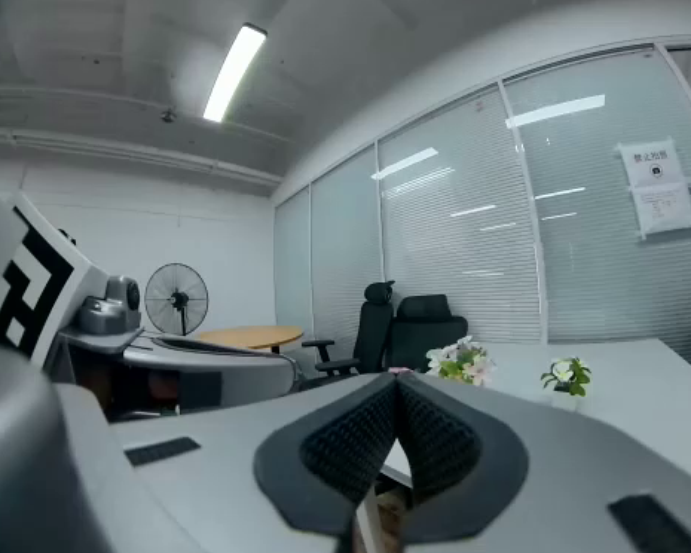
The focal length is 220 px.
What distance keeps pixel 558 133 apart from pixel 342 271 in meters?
1.977

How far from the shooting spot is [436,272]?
4.498 ft

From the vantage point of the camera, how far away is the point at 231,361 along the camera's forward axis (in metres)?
0.113

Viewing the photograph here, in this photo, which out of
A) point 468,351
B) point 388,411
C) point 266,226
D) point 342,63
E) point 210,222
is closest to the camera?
point 388,411

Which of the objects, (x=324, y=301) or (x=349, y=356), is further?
(x=324, y=301)

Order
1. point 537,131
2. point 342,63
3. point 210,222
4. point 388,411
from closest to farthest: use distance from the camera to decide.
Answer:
point 388,411
point 537,131
point 342,63
point 210,222

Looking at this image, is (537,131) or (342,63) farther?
(342,63)

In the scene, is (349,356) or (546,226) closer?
(546,226)

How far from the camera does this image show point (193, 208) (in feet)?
9.957

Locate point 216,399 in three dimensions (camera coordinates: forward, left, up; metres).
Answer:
(0.103, 0.067, -0.061)

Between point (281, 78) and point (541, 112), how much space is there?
2.882 meters

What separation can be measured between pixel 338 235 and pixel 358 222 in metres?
0.322

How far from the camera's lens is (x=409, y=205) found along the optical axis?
154.2 cm

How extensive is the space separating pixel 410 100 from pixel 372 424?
84.89 inches

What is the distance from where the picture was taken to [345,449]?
0.242 ft

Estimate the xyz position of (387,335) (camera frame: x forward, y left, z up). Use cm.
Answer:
(136.4, -25.1, -36.9)

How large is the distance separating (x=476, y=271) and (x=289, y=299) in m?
2.538

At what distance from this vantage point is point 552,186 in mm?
802

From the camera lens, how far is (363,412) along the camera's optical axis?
8.1cm

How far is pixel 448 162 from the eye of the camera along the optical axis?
1285 millimetres

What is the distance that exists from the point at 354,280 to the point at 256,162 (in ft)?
9.150

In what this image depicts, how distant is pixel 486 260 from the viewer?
3.637 ft

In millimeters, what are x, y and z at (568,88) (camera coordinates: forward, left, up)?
(620, -1197, 1084)
